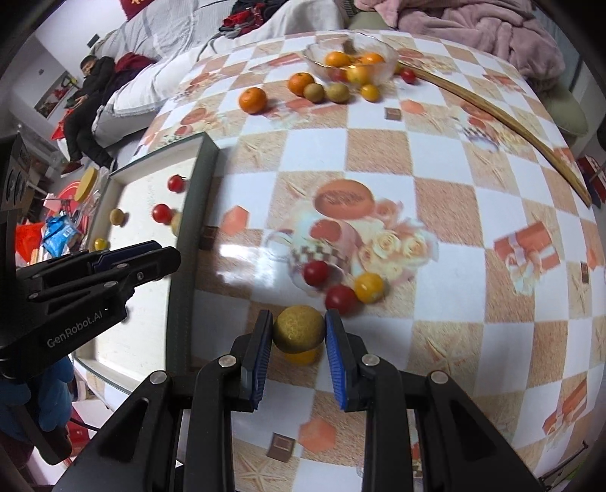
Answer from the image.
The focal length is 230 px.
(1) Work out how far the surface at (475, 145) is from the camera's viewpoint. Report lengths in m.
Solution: 0.180 meters
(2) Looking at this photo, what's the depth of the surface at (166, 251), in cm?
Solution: 14.2 centimeters
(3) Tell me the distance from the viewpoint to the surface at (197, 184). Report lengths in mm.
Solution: 216 millimeters
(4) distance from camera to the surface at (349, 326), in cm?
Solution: 16.6 centimeters
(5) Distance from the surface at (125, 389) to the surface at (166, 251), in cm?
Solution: 15.8 centimeters
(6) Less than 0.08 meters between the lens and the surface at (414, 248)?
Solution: no
